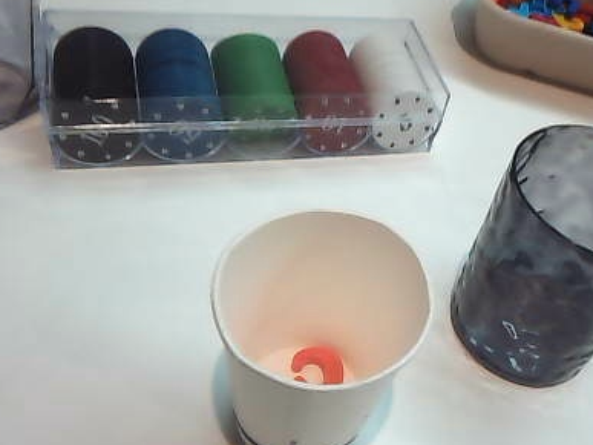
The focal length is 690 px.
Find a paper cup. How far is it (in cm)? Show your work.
Pixel: (319, 278)
Endpoints: (303, 214), (350, 444)
Apparent size = sqrt((350 - 303)^2 + (444 - 214)^2) = 235 px
True size ≈ 8.7 cm
Distance = focal length * true size / apparent size = 690 * 8.7 / 235 = 25.5 cm
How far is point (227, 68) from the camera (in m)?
0.372
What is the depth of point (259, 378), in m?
0.207
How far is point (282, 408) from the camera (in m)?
0.221
